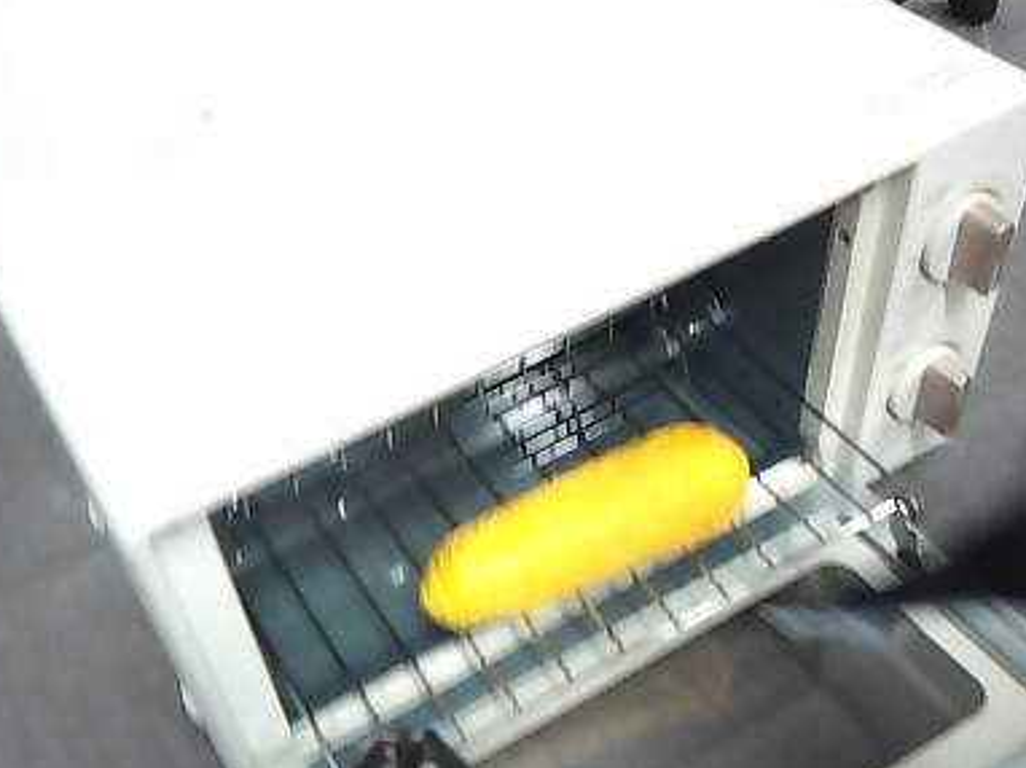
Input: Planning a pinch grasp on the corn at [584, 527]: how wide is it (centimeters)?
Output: About 4.4 centimetres
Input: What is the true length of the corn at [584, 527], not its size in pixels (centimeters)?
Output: About 13.8 centimetres
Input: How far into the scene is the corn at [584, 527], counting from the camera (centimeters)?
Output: About 44.8 centimetres
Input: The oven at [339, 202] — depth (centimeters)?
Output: About 43.6 centimetres
